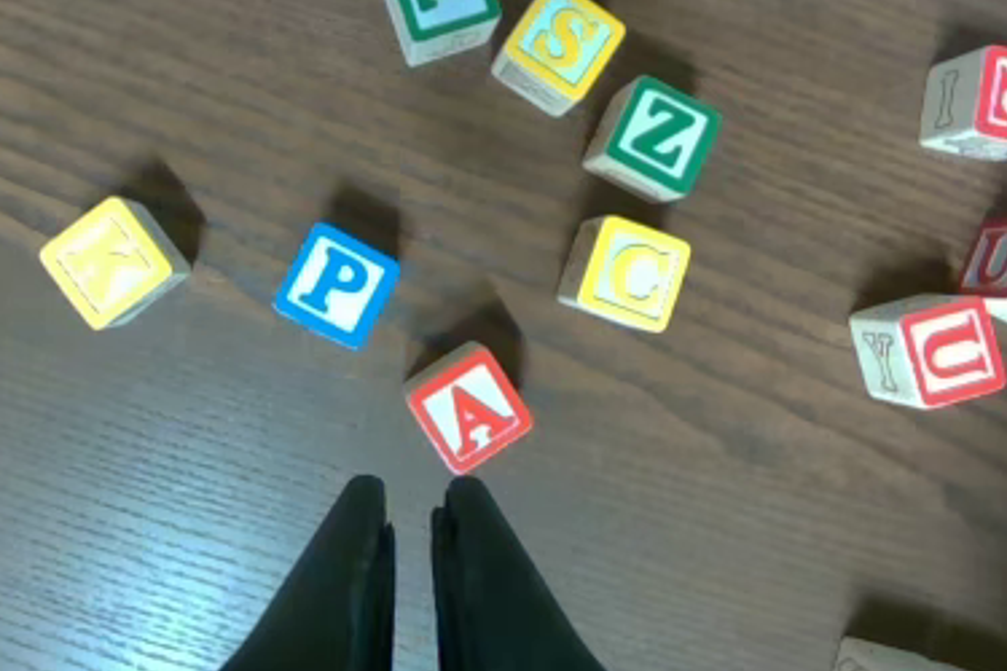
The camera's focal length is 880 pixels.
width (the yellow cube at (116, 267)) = 3 centimeters
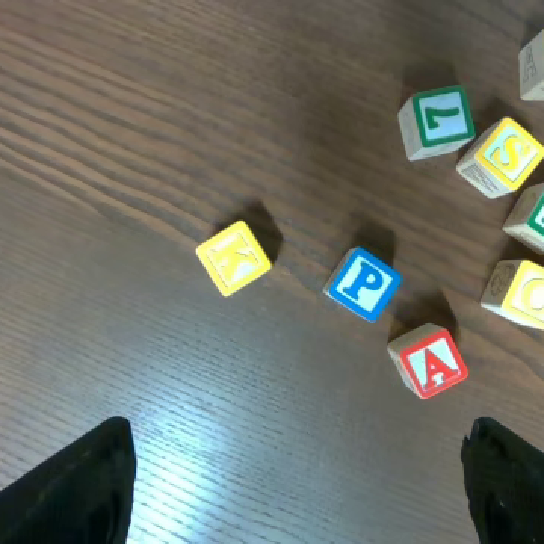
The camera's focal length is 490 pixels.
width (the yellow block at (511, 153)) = 3 centimeters
